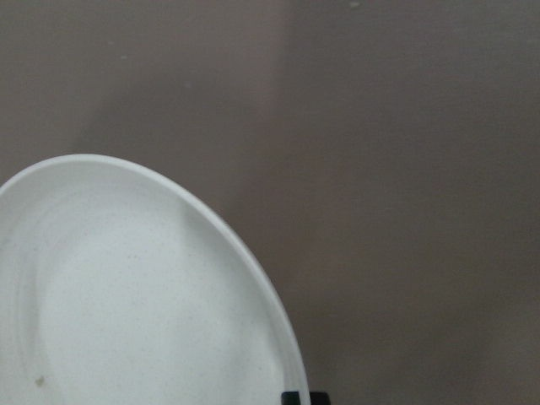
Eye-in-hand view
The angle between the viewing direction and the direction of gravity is 19°.
